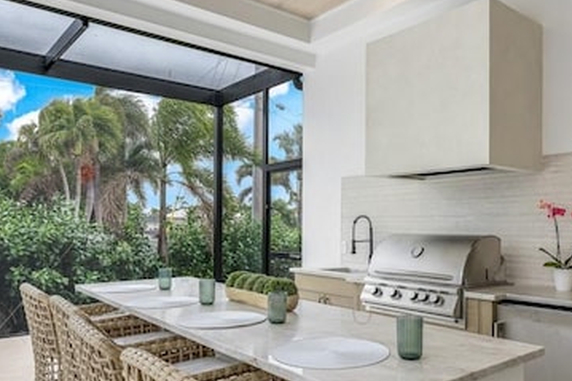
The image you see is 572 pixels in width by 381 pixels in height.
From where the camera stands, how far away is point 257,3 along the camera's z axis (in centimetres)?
429

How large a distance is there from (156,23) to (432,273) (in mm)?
2744

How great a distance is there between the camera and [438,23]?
3.12 meters

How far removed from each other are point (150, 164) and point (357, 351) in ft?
16.4

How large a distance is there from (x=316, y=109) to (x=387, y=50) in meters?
1.50

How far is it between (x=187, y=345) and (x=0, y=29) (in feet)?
12.1

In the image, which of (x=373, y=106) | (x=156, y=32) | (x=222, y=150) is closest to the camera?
(x=373, y=106)

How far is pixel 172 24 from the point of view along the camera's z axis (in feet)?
13.5

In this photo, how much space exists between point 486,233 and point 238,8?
258cm

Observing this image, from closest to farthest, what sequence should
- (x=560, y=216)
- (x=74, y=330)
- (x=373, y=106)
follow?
1. (x=74, y=330)
2. (x=560, y=216)
3. (x=373, y=106)

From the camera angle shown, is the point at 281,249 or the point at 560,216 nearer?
the point at 560,216

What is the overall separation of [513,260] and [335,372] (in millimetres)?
2242

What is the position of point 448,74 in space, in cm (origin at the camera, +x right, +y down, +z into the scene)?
(99, -70, 303)

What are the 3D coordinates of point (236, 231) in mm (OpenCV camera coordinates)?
(-566, 511, 6210)

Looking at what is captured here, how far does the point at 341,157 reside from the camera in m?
4.55

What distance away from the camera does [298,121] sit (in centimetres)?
528

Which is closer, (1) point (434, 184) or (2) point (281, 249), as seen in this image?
(1) point (434, 184)

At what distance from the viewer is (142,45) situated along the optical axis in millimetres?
4966

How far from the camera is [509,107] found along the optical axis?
286cm

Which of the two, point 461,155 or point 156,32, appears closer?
point 461,155

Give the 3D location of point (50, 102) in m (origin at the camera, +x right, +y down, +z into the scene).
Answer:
(-2.40, -0.89, 5.64)

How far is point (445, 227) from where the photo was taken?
353cm

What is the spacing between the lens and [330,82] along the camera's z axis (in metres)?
4.72
